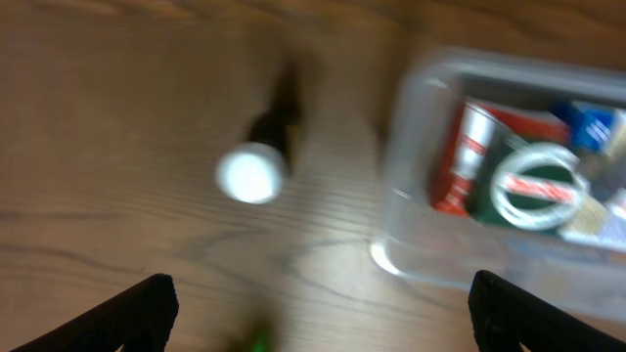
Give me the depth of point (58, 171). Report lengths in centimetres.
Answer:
30.3 cm
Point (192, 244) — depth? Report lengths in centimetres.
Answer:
31.8 cm
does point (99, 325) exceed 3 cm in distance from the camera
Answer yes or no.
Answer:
yes
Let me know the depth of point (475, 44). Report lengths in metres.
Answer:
0.238 m
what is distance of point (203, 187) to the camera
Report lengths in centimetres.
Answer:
29.6 cm
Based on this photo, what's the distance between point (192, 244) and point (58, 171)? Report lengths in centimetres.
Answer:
14.5 cm
